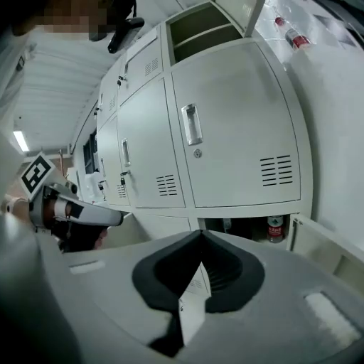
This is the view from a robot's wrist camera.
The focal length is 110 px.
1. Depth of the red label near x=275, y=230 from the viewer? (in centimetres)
28.7 cm
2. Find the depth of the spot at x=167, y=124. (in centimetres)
28.3 cm
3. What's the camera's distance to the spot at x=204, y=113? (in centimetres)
22.4 cm
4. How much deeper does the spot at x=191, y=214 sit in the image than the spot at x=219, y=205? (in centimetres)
4.9 cm
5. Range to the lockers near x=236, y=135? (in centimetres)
19.8 cm
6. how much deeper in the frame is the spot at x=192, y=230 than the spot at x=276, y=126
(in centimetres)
15.9 cm
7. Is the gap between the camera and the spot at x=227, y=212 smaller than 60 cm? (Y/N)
Y
